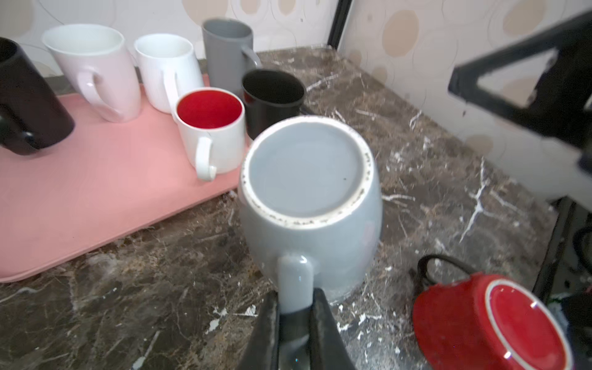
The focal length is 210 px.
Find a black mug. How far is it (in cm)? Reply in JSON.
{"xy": [274, 93], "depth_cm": 32.4}
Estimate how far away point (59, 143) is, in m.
0.285
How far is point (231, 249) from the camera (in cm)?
25.0
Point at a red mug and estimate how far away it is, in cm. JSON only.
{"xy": [484, 325], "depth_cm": 17.2}
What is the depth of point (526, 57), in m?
0.118
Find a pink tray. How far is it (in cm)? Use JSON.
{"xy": [114, 179], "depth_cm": 27.0}
